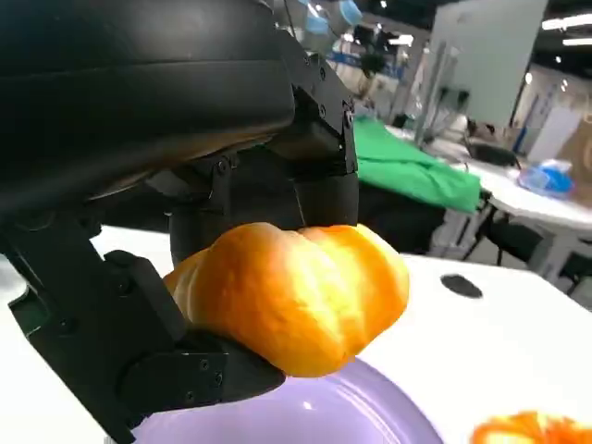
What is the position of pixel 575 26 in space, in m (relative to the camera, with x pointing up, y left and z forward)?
(2.125, -2.950, 3.869)

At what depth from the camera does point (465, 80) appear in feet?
3.676

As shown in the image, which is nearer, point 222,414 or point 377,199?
point 222,414

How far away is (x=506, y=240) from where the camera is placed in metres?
1.624

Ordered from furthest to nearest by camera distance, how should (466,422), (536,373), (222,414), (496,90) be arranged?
(496,90) > (536,373) > (466,422) > (222,414)

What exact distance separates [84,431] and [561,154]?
4.123ft

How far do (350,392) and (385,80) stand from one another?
5.385 m

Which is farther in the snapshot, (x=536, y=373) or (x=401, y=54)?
(x=401, y=54)

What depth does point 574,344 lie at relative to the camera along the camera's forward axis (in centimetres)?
42.3

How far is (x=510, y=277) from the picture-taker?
569 millimetres

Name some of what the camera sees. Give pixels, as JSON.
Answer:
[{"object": "bread", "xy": [297, 297]}]

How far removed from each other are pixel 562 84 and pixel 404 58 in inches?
80.03

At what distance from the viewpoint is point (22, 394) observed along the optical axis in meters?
0.220

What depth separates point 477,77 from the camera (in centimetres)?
106.4

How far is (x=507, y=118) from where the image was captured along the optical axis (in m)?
0.969

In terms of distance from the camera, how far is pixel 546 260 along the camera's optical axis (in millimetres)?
920

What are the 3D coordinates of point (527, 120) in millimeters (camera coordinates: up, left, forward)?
(1400, -3077, 4895)

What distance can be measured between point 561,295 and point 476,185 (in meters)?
0.252
